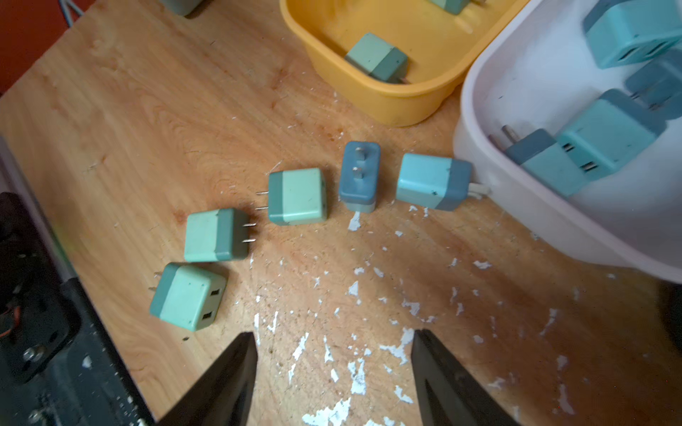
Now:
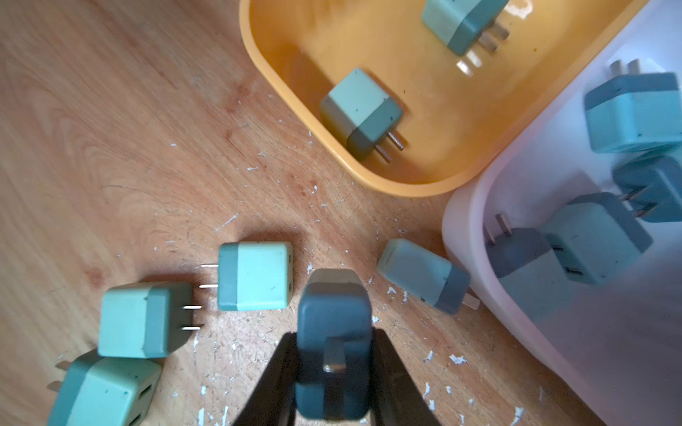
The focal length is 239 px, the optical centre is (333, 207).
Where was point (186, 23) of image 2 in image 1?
[242, 35]
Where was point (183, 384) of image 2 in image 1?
[242, 294]
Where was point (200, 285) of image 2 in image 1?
[255, 212]
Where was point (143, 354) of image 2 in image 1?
[215, 256]
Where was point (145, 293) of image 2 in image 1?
[216, 211]
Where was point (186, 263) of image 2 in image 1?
[244, 200]
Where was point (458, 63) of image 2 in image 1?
[456, 20]
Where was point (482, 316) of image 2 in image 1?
[503, 224]
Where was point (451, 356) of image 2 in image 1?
[475, 262]
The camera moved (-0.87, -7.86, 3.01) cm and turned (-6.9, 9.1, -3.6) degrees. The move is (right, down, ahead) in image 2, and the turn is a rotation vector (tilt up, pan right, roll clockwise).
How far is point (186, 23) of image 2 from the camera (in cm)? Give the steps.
Match in image 1: (242, 35)
Lens distortion: small, but non-square pixels can throw off triangulation
Depth by eye ≈ 20.3 cm
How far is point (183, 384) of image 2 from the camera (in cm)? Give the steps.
Match in image 1: (242, 294)
Lens distortion: small, but non-square pixels can throw off triangulation
Depth by eye ≈ 17.2 cm
